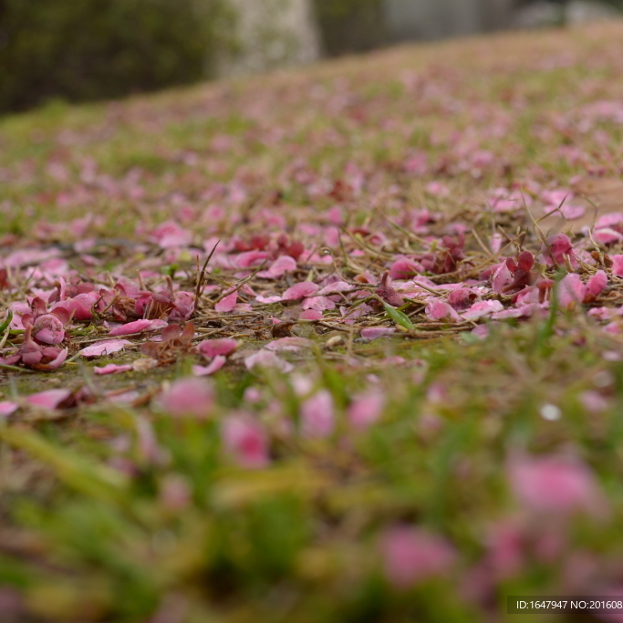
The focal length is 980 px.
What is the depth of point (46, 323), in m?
0.29
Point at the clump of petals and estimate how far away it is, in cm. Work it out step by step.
Position in the image: (554, 484)
Edges: (509, 474), (599, 495)
Apparent size = √((599 - 509)² + (495 - 474)²) = 92 px
Real size ≈ 1.5 cm
Distance = focal length · real size / apparent size = 980 · 1.5 / 92 = 16.0 cm
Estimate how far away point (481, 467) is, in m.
0.18
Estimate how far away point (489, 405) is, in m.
0.20
